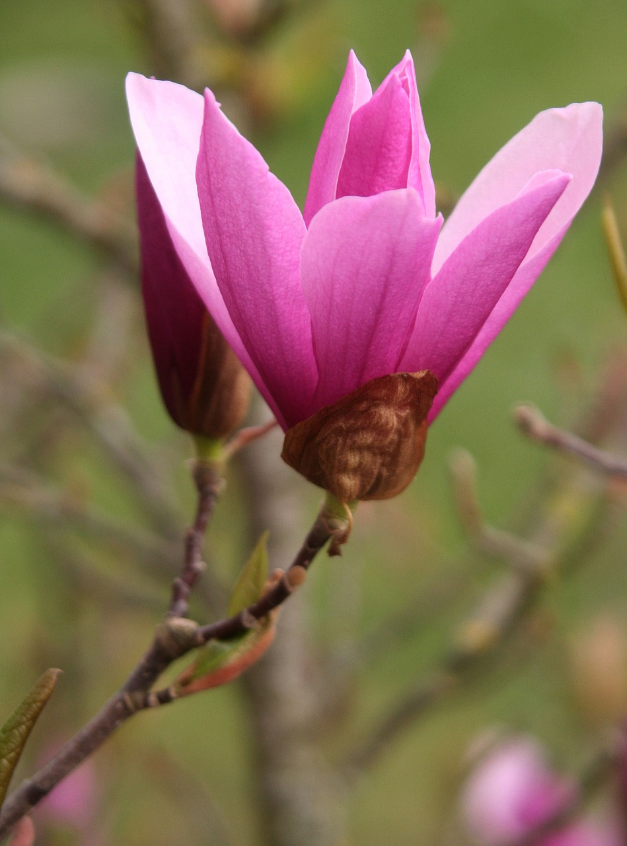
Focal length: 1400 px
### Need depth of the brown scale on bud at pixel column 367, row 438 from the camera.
10.2 inches

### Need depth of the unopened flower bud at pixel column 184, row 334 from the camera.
11.4 inches

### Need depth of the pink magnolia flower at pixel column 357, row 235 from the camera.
9.7 inches

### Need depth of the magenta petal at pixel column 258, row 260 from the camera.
9.9 inches

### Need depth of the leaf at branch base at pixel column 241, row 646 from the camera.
11.0 inches

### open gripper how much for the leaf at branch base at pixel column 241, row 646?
0.4 inches

